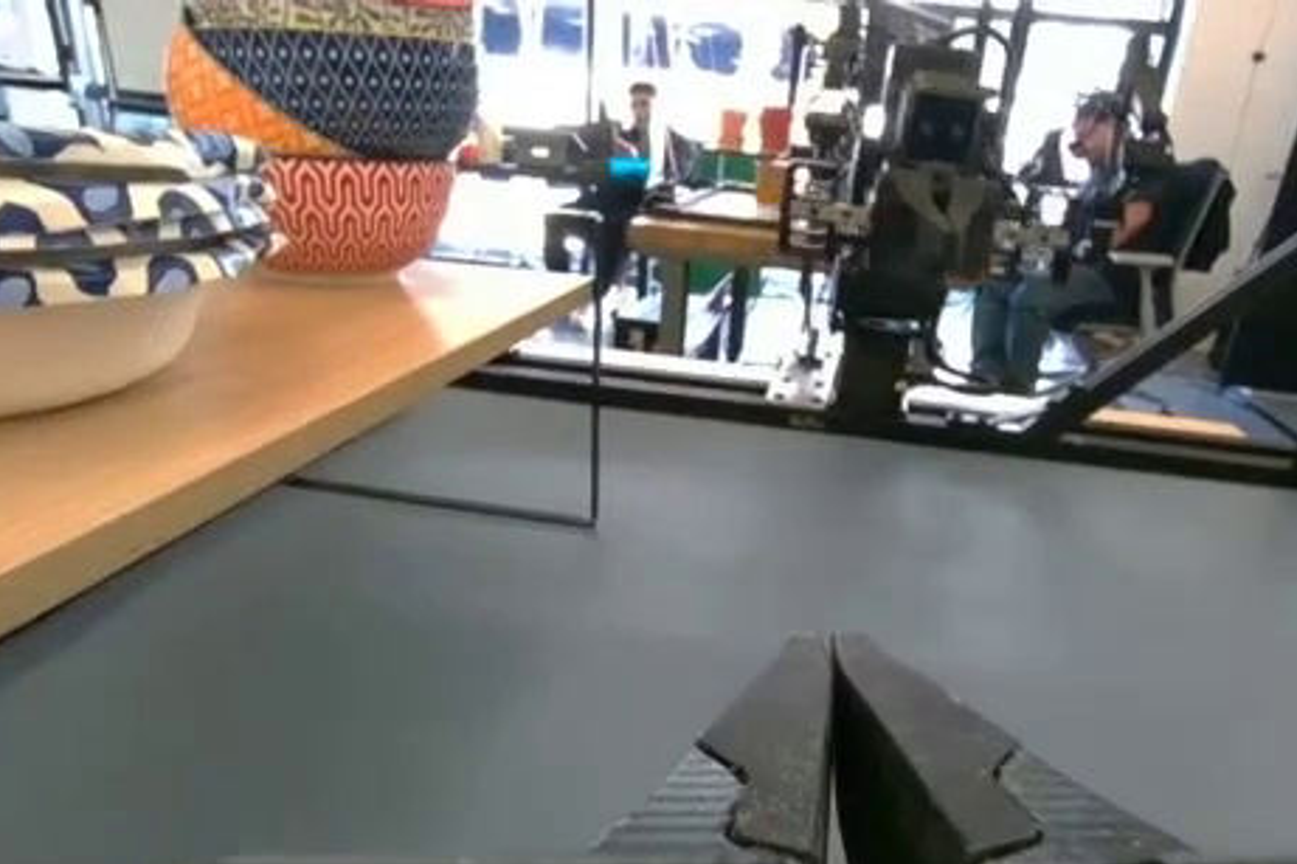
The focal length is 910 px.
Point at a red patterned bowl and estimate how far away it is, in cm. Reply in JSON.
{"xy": [361, 209], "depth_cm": 40.1}
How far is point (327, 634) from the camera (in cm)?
42.8
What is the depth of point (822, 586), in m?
0.513
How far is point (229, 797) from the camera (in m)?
0.328
